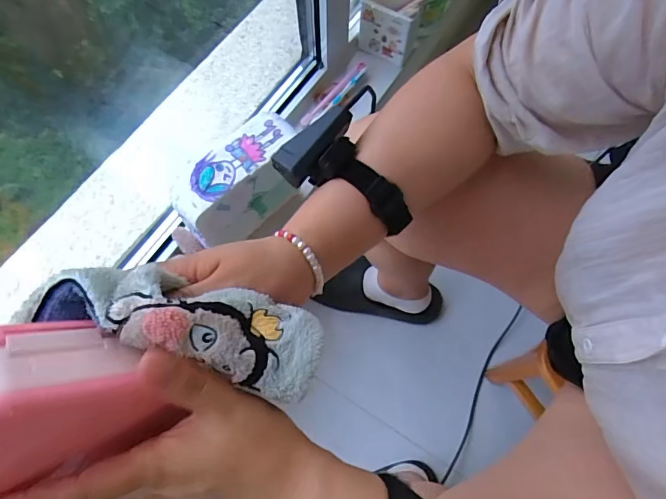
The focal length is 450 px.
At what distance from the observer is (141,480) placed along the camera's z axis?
0.247 m

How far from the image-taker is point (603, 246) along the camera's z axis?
1.017ft

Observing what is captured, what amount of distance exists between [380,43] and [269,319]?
0.785m

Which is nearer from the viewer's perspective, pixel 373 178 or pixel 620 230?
pixel 620 230

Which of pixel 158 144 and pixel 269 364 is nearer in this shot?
pixel 269 364

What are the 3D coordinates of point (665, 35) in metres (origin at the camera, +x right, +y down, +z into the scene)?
(0.174, -0.112, 0.227)

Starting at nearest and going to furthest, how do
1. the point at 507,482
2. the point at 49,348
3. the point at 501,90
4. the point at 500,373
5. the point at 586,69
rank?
the point at 49,348 < the point at 586,69 < the point at 501,90 < the point at 507,482 < the point at 500,373

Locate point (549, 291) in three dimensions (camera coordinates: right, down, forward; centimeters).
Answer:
(24.6, 4.8, 50.6)

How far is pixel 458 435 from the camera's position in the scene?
82.2 cm

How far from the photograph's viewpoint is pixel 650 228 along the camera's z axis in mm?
268

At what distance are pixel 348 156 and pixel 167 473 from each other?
0.241m

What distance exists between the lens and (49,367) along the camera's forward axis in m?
0.221

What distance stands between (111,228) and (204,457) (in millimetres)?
628

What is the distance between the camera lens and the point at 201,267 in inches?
11.52

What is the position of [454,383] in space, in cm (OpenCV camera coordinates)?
(23.2, 25.5, 85.9)

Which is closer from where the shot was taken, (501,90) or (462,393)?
(501,90)

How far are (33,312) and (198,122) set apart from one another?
690 millimetres

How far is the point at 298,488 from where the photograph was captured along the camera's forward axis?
0.261m

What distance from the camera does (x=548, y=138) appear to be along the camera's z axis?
339 millimetres

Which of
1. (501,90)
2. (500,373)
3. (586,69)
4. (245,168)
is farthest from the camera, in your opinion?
(500,373)

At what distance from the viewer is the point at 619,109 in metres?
0.292

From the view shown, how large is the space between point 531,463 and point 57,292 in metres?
0.425

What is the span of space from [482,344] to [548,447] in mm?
436
